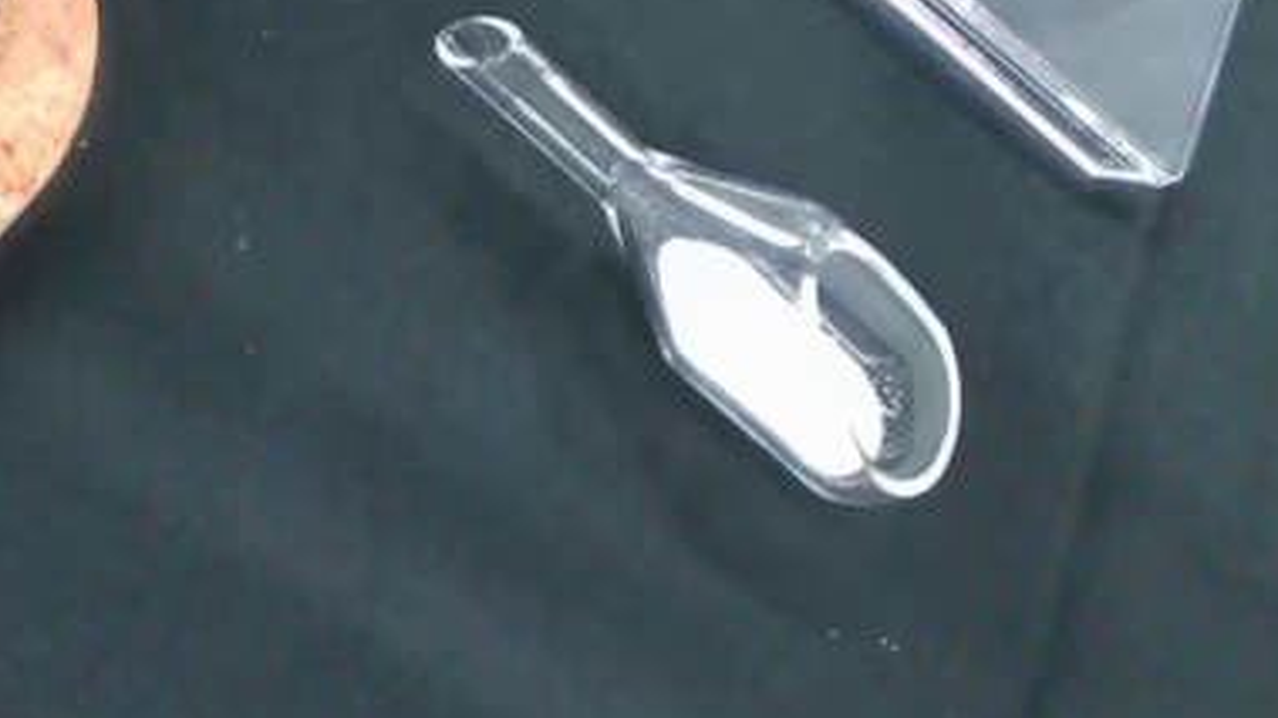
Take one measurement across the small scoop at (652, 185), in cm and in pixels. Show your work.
Actual span ≈ 10.5 cm
Endpoints: (485, 18), (940, 473)
Span in pixels = √((940 − 485)² + (473 − 18)²) = 643 px
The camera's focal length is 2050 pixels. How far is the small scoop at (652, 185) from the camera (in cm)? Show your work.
Distance = focal length × actual span / span in pixels = 2050 × 10.5 / 643 = 33.5 cm
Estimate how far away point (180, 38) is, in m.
0.304
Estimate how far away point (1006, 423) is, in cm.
37.0
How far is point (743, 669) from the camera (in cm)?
32.6
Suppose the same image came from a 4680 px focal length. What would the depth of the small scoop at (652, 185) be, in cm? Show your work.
Distance = focal length × actual span / span in pixels = 4680 × 10.5 / 643 = 76.4 cm
